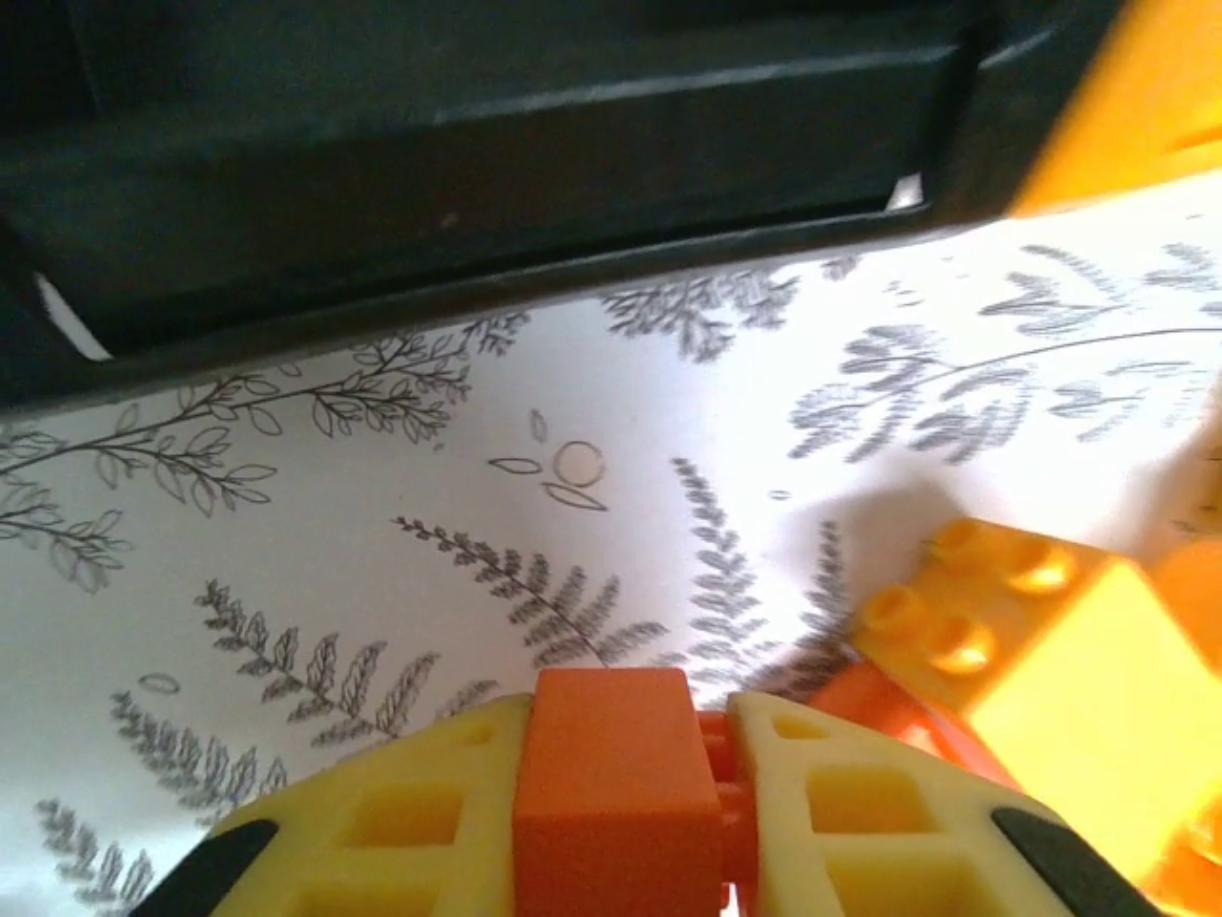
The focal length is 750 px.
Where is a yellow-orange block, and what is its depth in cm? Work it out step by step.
Location: (1037, 639)
Edges: (995, 755), (1145, 577)
Size in pixels = √((1145 − 995)² + (755 − 577)²) = 233 px
Physical size ≈ 3.2 cm
Depth = focal length × physical size / size in pixels = 750 × 3.2 / 233 = 10.3 cm
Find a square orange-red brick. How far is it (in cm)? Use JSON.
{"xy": [617, 812], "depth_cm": 7.0}
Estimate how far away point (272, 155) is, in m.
0.063
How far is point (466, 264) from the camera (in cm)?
7.8
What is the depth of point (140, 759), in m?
0.106
